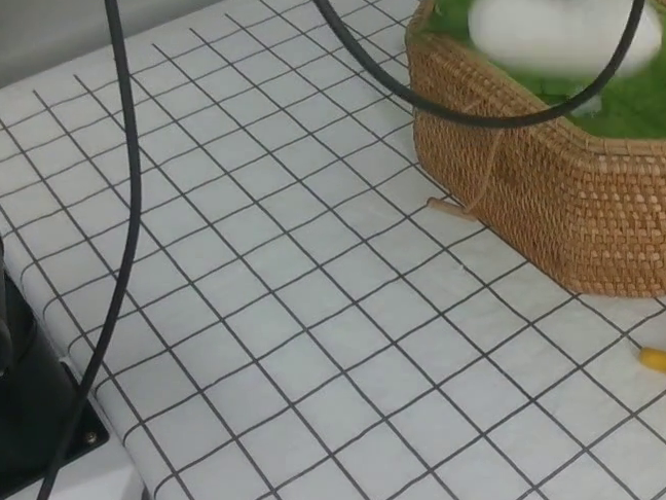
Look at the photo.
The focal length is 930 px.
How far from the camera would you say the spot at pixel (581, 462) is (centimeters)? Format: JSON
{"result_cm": 52.9}
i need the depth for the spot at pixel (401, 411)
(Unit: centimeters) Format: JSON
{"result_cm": 58.0}
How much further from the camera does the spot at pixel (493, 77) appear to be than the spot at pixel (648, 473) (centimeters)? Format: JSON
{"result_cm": 9.5}
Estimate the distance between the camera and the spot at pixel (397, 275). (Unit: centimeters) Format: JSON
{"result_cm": 66.8}
